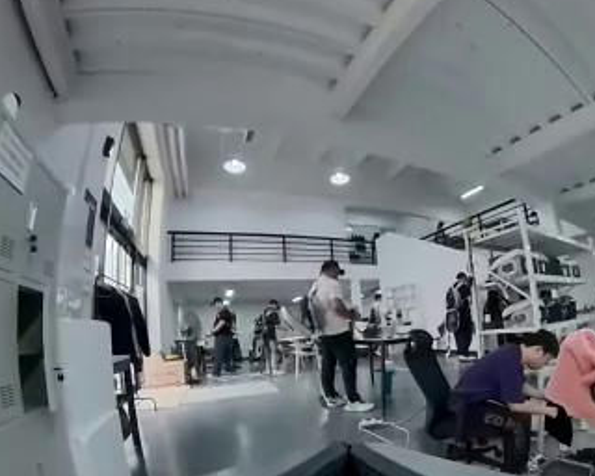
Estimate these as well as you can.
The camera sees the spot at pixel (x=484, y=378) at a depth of 4.2 feet.
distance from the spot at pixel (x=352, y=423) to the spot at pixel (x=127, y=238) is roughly 12.8 feet
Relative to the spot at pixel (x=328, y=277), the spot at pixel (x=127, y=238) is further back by 3.7 feet.
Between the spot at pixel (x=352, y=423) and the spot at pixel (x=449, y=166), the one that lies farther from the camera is the spot at pixel (x=449, y=166).
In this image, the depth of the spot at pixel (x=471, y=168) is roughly 8.5 feet.
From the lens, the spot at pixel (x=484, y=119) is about 7.2 feet away.
